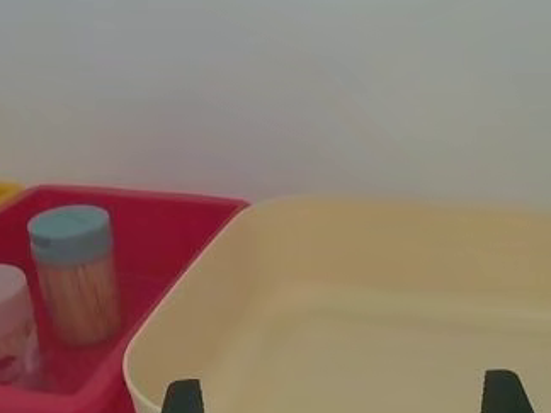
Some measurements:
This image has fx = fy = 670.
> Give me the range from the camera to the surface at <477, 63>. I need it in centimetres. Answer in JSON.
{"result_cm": 46.0}
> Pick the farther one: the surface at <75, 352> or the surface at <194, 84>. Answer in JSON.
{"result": "surface at <194, 84>"}
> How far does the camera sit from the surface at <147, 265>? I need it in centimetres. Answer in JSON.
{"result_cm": 52.1}
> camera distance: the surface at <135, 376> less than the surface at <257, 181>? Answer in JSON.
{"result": true}
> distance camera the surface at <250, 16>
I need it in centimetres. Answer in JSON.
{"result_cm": 50.1}
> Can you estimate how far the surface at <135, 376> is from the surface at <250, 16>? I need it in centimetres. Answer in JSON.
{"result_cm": 29.6}
